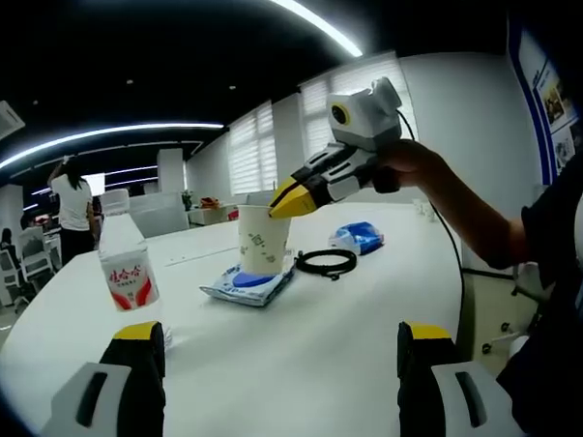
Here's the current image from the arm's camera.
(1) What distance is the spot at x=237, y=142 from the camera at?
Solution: 424.4 cm
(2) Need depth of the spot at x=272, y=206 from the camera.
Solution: 22.7 cm
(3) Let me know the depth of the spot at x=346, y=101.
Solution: 17.8 cm
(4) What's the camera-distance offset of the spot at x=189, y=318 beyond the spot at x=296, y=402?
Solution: 11.9 cm
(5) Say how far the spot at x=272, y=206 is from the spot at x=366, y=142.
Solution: 12.5 cm
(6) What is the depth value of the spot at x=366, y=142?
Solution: 19.4 cm
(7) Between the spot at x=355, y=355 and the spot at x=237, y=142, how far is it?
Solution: 464.9 cm
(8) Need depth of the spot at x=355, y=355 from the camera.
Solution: 16.2 cm
